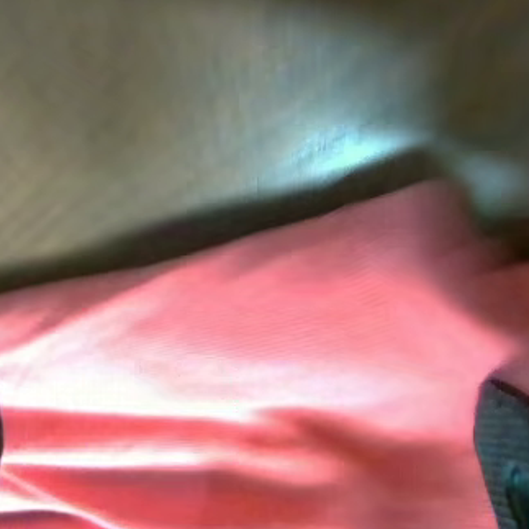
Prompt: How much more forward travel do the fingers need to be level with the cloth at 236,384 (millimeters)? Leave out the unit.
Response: 36

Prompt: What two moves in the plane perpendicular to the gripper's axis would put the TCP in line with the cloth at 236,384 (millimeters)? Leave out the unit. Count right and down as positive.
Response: [1, 21]

